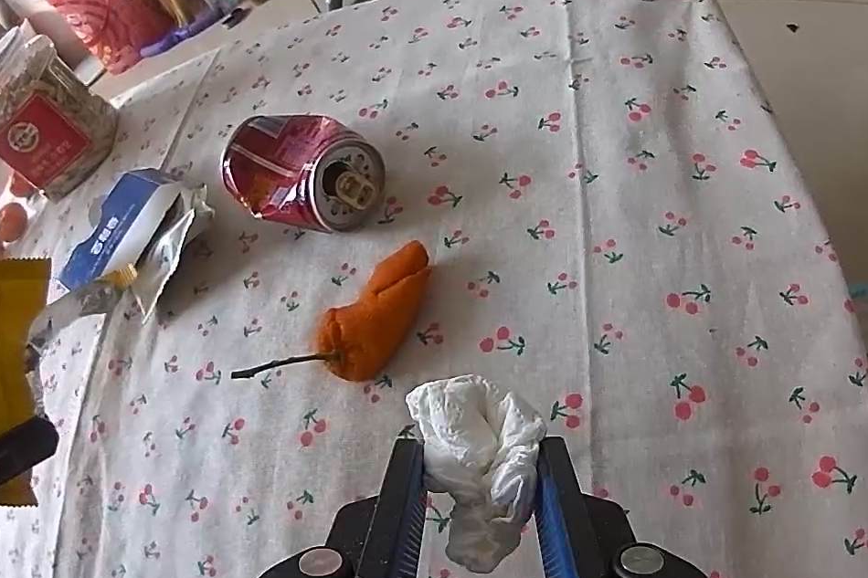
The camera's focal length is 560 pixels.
Which way should the camera turn, left or right, for the white wrapper to leave the frame before whatever is at the centre of the current view does?
1. right
2. left
Answer: 1.
Cropping in from just one edge, from which edge, top or bottom, would the white wrapper survive longer than the crumpled white tissue?
1. bottom
2. top
Answer: 1.
Starting your eye at the crumpled white tissue in the image and moving it to the white wrapper, does your gaze move left or right?
1. left
2. right
Answer: 1.
